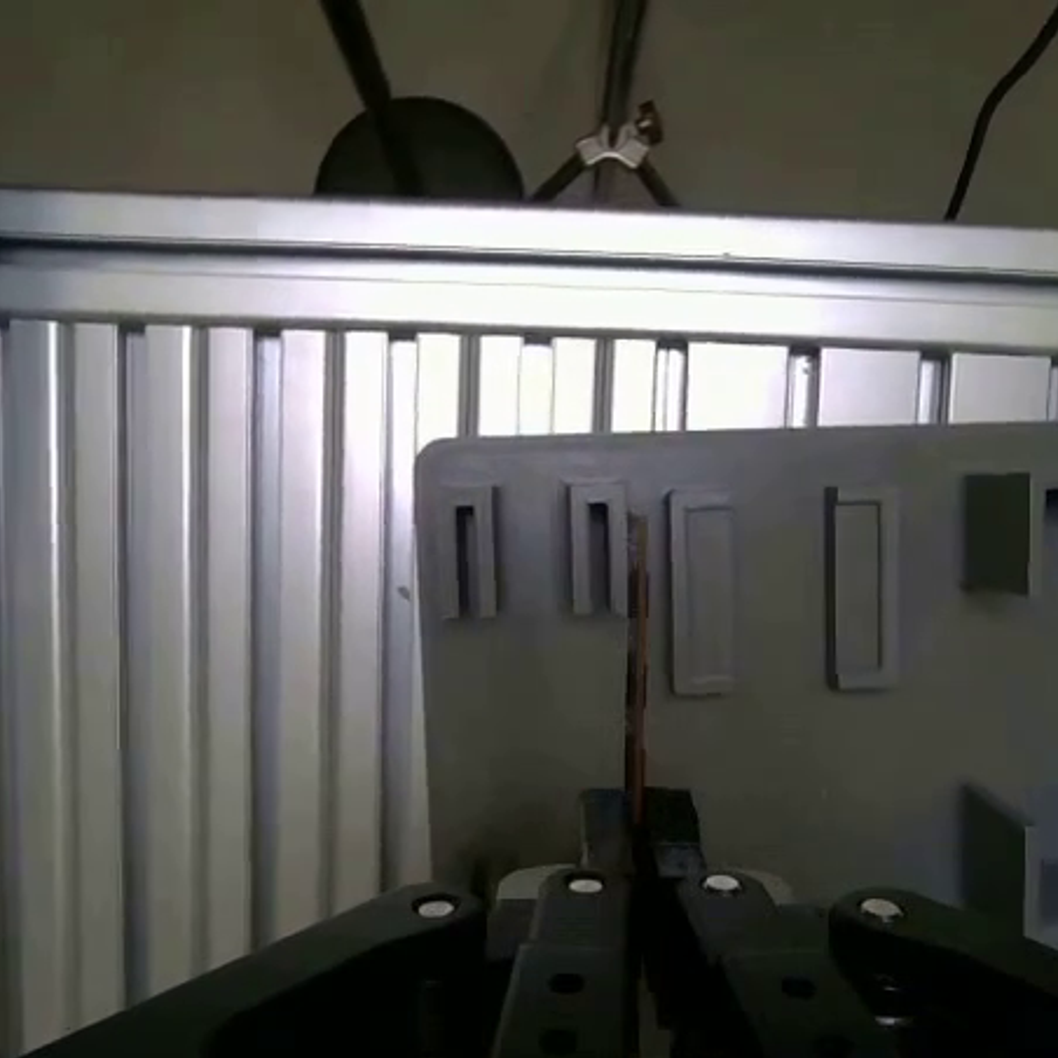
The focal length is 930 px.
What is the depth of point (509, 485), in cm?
26.4
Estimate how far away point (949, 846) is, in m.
0.28
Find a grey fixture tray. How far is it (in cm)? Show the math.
Position in the image: (881, 602)
Endpoints: (794, 431), (794, 888)
Size in the image = 888 - 431 = 457 px
Actual size ≈ 13.7 cm
Distance = focal length * actual size / size in the image = 930 * 13.7 / 457 = 27.9 cm
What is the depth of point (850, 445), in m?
0.27
